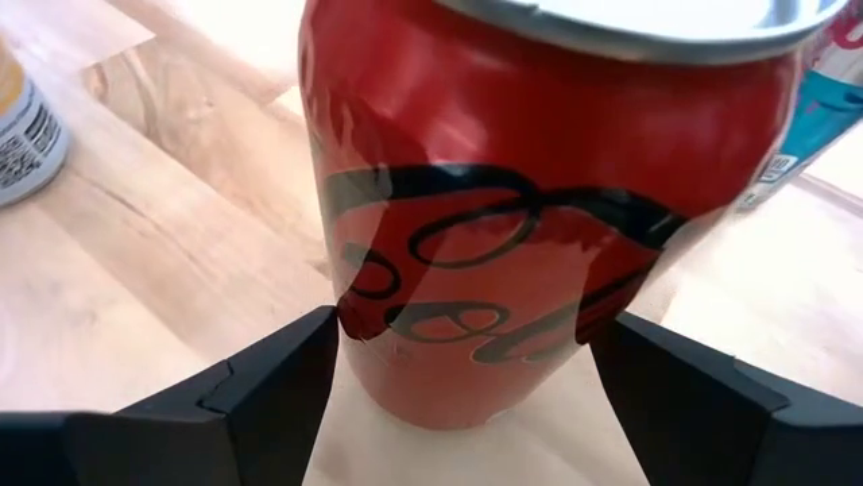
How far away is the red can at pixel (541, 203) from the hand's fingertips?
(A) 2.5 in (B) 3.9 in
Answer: (A) 2.5 in
